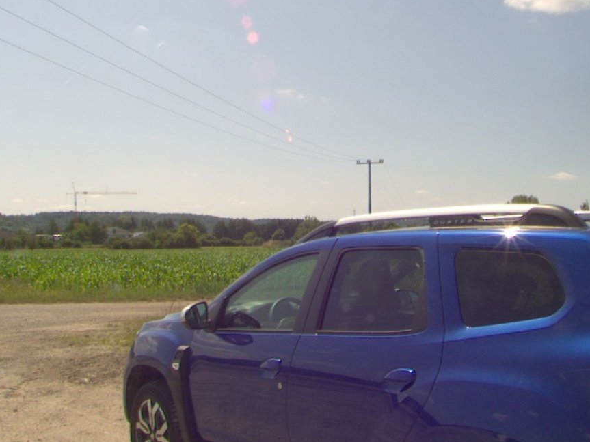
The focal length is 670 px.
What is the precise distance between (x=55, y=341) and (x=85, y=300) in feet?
21.4

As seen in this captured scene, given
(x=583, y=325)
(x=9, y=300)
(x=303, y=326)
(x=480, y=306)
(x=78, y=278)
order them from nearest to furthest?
(x=583, y=325) < (x=480, y=306) < (x=303, y=326) < (x=9, y=300) < (x=78, y=278)

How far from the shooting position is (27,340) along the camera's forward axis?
10906mm

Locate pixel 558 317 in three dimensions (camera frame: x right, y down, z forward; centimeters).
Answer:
(93, 33, 232)

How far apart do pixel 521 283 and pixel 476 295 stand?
0.26m

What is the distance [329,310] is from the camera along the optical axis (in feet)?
11.0

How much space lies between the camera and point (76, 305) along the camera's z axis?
1648cm

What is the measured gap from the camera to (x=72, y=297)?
17.4 metres

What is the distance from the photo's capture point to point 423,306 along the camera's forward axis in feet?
9.17

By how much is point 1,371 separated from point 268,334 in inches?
242

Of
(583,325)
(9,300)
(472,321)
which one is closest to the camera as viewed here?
(583,325)

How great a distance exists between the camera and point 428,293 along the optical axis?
2.81 m

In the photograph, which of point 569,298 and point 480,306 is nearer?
point 569,298

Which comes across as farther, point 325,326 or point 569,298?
point 325,326

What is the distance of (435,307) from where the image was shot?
2739 millimetres

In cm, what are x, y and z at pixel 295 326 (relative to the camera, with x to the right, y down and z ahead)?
(1, 61, 402)

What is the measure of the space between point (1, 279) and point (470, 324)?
20.7m

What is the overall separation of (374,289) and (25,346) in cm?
734

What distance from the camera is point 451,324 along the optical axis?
267 centimetres

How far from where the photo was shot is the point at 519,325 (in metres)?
2.47

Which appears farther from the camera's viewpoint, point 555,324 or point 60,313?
point 60,313

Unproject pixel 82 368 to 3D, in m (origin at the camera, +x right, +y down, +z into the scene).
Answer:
(-2.66, 1.79, 8.50)

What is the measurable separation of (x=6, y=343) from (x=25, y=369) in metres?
2.49
